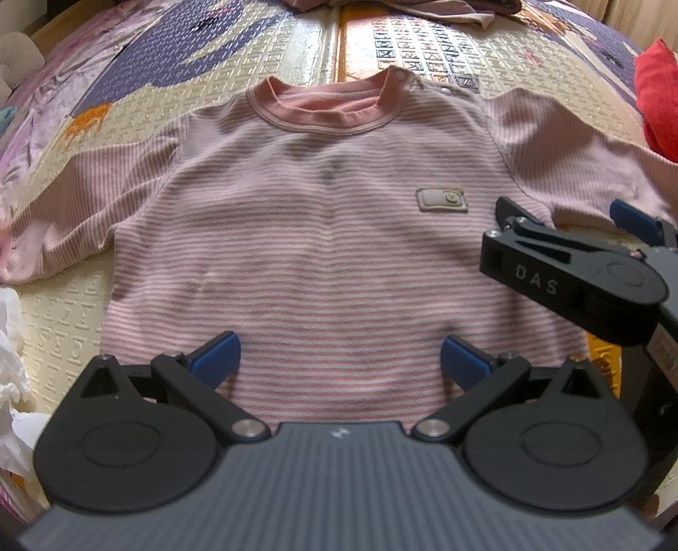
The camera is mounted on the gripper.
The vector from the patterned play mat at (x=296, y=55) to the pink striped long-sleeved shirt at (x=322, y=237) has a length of 0.232 metres.
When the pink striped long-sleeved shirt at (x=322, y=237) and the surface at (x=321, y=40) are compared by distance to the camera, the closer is the pink striped long-sleeved shirt at (x=322, y=237).
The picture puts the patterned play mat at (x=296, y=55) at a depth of 0.283 metres.
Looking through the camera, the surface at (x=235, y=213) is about 0.188 metres away.
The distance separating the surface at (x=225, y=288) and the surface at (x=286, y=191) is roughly 0.071 metres.
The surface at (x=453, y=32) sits 0.304 metres from the camera.
